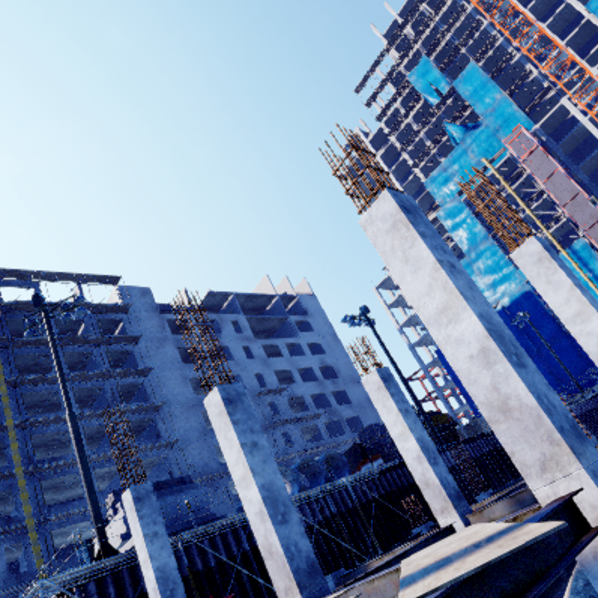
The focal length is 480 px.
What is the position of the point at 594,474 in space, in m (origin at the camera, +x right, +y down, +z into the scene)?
(2.94, 1.76, 4.64)

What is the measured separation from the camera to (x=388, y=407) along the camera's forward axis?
12.3 metres

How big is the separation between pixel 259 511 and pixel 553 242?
6067 centimetres

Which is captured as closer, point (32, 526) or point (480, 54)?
point (32, 526)

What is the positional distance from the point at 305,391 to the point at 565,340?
32.1 m

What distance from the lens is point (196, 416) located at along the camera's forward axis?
160ft

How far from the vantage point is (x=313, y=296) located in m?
75.8

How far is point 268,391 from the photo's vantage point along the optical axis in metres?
55.2

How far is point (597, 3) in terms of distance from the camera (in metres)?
61.3

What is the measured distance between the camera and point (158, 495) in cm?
2077

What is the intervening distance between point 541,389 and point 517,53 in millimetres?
78300

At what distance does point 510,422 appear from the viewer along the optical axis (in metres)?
5.14

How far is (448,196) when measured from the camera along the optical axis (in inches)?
2926

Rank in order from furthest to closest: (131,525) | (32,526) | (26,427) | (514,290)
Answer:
(514,290) → (26,427) → (32,526) → (131,525)

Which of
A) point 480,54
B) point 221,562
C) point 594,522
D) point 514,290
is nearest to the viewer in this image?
point 594,522

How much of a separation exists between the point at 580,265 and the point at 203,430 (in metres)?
47.0

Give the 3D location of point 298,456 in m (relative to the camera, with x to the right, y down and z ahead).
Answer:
(-0.09, 17.96, 52.92)

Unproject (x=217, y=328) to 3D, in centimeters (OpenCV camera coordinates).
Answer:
(-1034, 401, 6064)

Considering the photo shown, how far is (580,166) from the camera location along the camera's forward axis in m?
59.6

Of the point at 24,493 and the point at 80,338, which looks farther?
the point at 80,338

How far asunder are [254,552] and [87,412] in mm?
28531

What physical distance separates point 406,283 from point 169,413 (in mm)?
44983

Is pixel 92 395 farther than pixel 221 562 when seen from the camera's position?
Yes
